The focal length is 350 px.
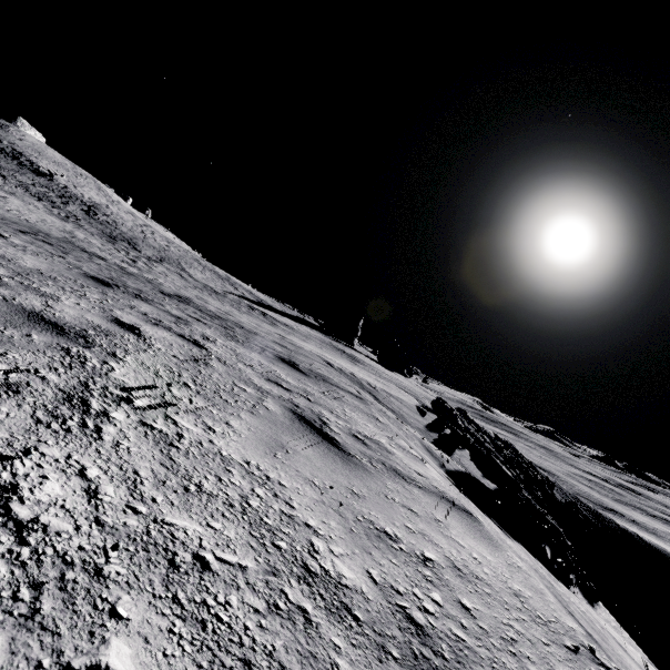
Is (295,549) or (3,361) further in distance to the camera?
(3,361)

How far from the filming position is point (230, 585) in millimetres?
1239

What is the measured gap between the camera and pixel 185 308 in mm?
9182

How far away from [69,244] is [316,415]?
1515cm

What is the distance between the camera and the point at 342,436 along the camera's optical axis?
397 cm

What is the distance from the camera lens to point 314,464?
2.80m

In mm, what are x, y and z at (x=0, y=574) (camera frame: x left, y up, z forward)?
(822, -588, 863)

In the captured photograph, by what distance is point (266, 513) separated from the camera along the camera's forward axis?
1812mm

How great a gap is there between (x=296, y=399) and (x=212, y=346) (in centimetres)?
166

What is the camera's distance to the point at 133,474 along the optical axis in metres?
1.51

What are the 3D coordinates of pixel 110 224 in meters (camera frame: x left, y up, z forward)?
(23.46, 11.46, 36.27)

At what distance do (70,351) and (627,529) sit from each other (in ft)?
196

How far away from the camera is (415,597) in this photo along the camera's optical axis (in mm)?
1803

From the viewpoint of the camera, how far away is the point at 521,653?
5.91 ft

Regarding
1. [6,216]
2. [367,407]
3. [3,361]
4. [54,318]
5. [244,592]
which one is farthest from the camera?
[6,216]

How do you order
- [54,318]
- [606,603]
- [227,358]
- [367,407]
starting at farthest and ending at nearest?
[606,603]
[367,407]
[227,358]
[54,318]

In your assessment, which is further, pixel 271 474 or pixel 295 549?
pixel 271 474

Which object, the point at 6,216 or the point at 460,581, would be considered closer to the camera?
the point at 460,581

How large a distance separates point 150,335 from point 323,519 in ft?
9.70

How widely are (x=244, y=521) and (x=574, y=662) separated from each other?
1.95 m

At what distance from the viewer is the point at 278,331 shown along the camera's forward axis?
21.7 metres

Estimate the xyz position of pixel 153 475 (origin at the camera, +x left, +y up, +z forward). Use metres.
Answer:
(0.81, -0.63, 1.58)

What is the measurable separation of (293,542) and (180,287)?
766 inches
